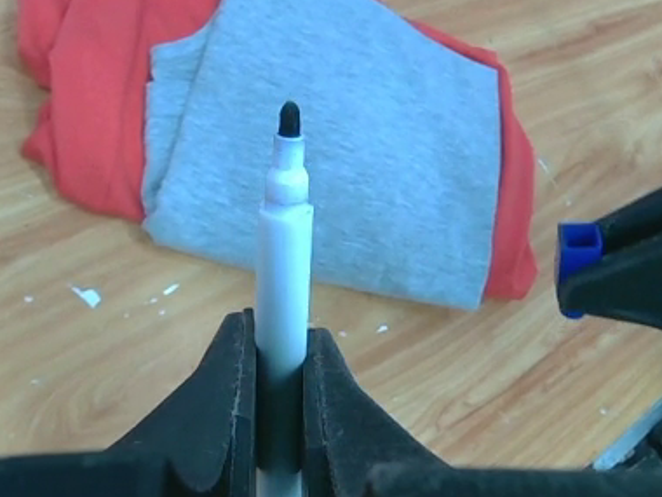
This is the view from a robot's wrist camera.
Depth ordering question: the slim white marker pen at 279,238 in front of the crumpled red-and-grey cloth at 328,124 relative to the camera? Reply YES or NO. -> YES
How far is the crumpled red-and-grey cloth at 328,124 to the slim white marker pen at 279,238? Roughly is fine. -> Roughly 11in.
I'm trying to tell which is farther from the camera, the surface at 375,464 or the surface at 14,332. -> I think the surface at 14,332.
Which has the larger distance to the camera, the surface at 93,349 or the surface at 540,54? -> I'd go with the surface at 540,54.
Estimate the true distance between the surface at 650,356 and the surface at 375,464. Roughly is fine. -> Around 18in.
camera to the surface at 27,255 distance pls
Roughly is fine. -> About 13in from the camera.
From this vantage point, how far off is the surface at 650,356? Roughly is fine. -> Its depth is about 19in.
